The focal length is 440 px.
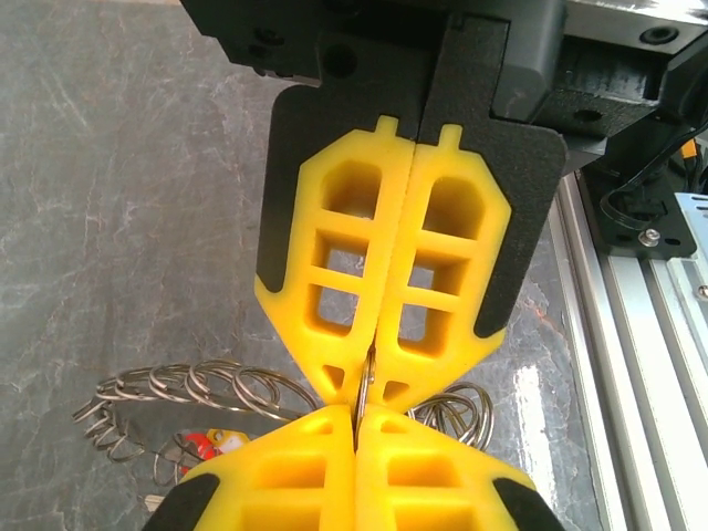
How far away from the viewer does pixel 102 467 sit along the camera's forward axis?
23.9cm

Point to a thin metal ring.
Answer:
(362, 396)

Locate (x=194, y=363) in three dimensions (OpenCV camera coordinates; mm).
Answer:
(-97, 61, 273)

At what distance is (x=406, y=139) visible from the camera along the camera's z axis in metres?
0.075

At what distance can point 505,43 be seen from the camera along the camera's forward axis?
0.229ft

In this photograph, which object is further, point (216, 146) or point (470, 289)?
point (216, 146)

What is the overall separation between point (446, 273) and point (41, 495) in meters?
0.263

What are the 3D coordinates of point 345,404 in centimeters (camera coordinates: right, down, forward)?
(-0.1, 2.9, 9.1)

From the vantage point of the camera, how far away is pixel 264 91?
17.44 inches

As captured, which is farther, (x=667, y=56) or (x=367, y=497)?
(x=667, y=56)

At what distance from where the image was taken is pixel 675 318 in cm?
29.2

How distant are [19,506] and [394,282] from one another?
0.865ft

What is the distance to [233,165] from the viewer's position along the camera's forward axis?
0.380m

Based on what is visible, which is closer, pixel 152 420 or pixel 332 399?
pixel 332 399

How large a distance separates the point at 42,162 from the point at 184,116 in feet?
0.425

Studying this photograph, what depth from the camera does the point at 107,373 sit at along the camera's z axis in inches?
10.64

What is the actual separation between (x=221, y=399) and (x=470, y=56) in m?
0.237

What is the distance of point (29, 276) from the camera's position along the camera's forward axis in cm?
31.2
